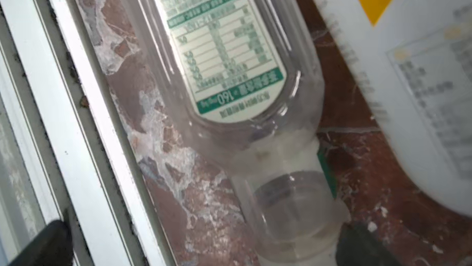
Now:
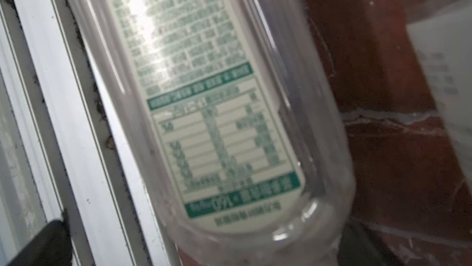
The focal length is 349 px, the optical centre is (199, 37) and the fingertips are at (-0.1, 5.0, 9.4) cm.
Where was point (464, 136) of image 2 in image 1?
[324, 8]
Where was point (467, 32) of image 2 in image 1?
out of view
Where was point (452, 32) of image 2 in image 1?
out of view
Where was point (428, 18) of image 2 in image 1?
out of view
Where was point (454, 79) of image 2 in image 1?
out of view
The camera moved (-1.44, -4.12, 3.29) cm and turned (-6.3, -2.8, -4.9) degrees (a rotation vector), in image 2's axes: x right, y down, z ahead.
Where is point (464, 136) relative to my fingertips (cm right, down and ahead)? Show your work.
Match in image 1: (324, 8)
Lens distortion: small
Without the rotation = (324, 8) rotated by (6.3, 2.8, 4.9) degrees = (349, -20)
Disparity in y = -20 - 136 = -156 px
Pixels from centre = -20 - 37 = -57 px
Depth = (focal length * move down - pixels from centre * move ahead) / disparity = (349 * (-4.12) - (-57) * 3.29) / (-156) = (-1437.88 - (-187.53)) / (-156) = -1250.35 / (-156) = 8.0 cm
Right of the camera ≈ 6.1 cm
Down from the camera ≈ 2.1 cm
From the fingertips = (right, down, depth) - fingertips = (6.1, 2.1, 8.0) - (-0.1, 5.0, 9.4) = (6.2, -2.9, -1.4) cm
If I closed now, would that point be between the fingertips? no
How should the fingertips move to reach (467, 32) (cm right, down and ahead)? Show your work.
Match in image 1: out of view, so can't triangulate
Depth ≈ 7.5 cm
Right of the camera = (x - centre x) * depth / focal length = (467 - 199) * 7.5 / 349 = 5.8 cm
Down from the camera = (y - centre y) * depth / focal length = (32 - 37) * 7.5 / 349 = -0.1 cm
From the fingertips = (right, down, depth) - fingertips = (5.8, -0.1, 7.5) - (-0.1, 5.0, 9.4) = (5.9, -5.1, -1.9) cm
If I closed now, would that point be between the fingertips? no
